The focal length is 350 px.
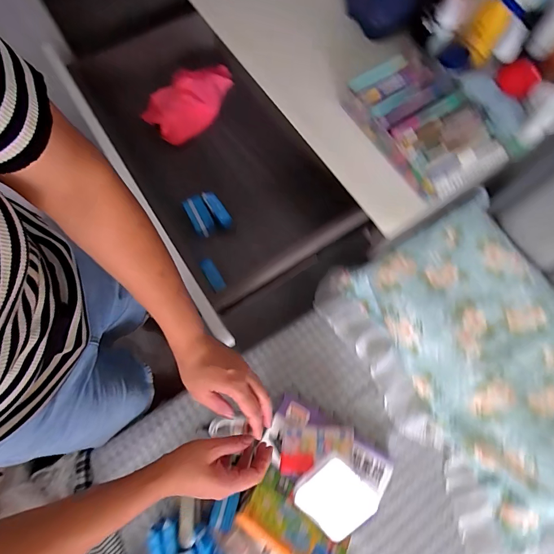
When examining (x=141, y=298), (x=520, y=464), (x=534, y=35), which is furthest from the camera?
(x=520, y=464)

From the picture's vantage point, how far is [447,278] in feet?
2.332

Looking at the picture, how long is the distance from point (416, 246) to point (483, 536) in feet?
1.889

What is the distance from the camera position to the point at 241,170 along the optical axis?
2.588 feet

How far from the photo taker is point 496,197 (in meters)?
0.754

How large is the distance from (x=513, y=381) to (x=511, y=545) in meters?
0.305

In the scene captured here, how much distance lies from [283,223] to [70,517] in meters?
0.630

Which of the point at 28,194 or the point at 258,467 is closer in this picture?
the point at 28,194

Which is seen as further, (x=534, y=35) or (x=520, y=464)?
(x=520, y=464)

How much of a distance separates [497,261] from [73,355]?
78.5cm

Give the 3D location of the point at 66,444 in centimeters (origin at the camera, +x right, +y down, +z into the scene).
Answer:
(-34.6, 27.6, 57.1)

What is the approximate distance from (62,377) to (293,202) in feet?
1.835

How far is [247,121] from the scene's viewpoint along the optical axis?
0.745m

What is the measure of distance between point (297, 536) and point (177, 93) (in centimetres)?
90.1

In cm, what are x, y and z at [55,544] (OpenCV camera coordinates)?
(-21.3, 25.7, 33.3)

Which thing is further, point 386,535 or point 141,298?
point 386,535

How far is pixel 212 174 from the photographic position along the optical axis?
2.614ft

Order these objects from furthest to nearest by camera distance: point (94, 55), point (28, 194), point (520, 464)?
point (94, 55) → point (520, 464) → point (28, 194)

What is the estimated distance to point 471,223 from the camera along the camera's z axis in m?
0.746

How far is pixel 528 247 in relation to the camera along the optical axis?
731 millimetres

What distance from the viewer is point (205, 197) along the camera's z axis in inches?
27.06

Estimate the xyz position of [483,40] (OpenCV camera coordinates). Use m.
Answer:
(0.348, -0.398, 0.583)

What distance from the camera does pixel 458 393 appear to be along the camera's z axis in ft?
2.220
